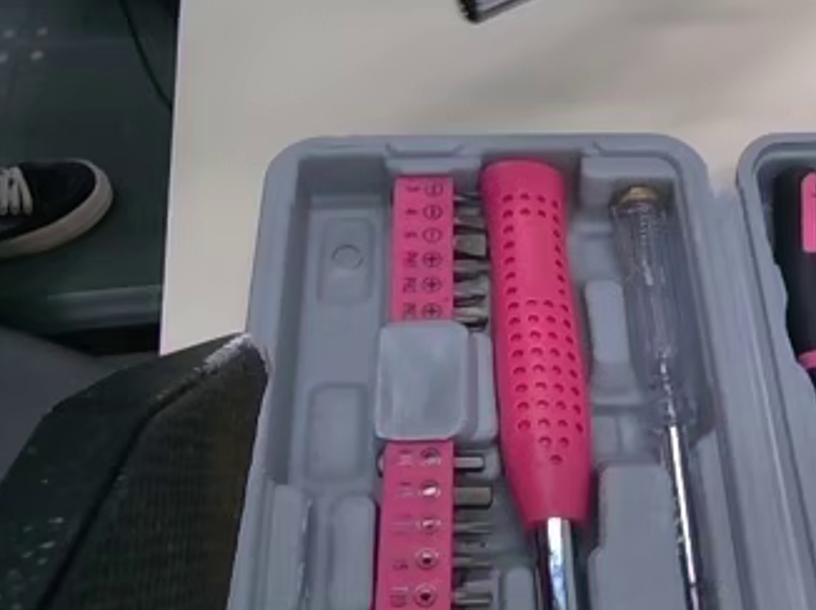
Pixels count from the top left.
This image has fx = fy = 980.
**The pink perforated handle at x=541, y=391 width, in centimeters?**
2.2 centimeters or so.

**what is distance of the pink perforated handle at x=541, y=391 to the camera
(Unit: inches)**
Somewhere near 9.1 inches.

